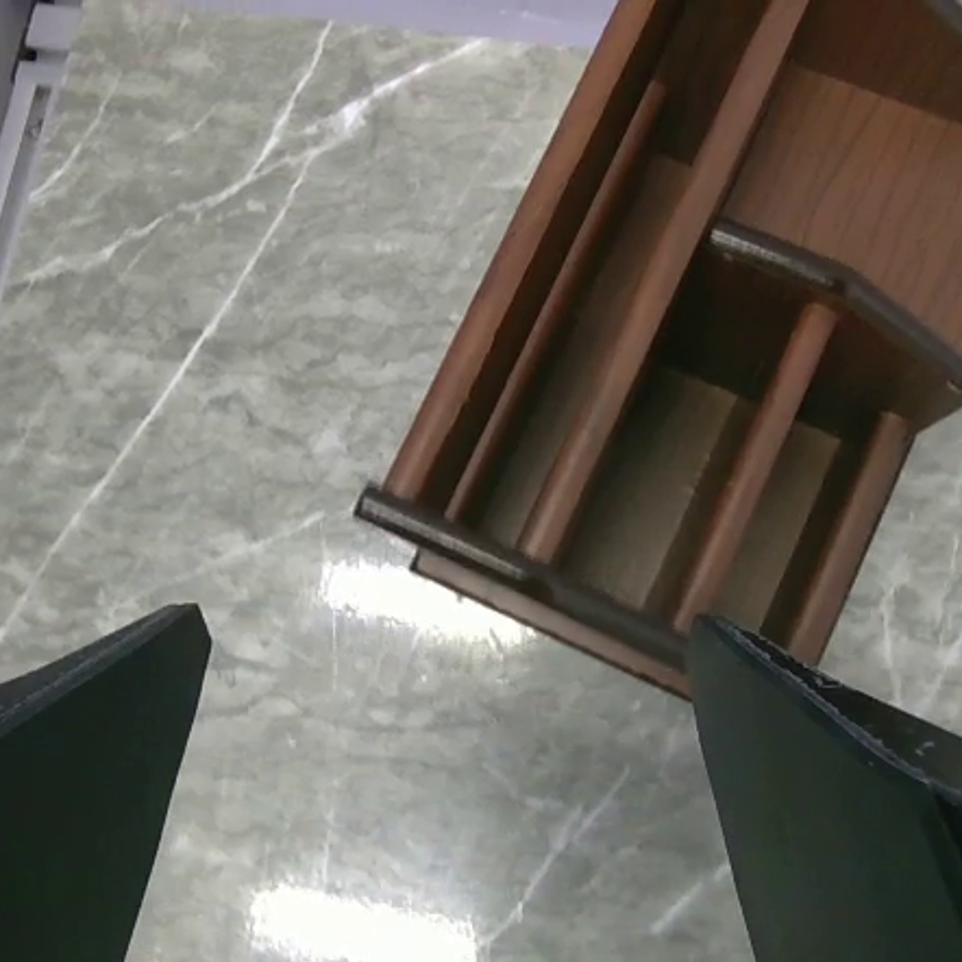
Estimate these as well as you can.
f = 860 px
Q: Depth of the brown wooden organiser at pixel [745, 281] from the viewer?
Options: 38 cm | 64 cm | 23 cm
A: 23 cm
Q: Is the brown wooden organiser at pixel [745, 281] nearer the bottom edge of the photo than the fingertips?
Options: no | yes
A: no
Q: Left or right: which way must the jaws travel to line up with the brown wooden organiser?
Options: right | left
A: right
